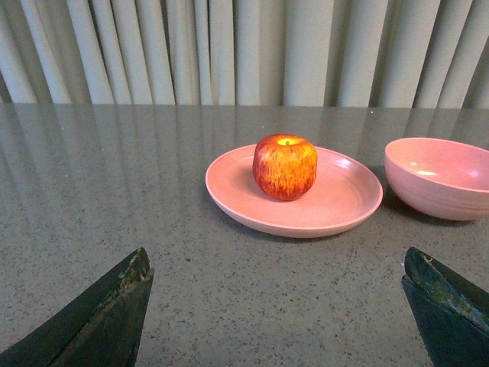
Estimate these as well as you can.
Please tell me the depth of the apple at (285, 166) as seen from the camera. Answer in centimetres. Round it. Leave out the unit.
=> 31
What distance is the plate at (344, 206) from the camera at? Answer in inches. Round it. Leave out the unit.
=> 13
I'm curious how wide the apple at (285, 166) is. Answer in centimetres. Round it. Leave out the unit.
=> 7
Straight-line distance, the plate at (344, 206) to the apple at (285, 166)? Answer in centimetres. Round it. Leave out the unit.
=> 8
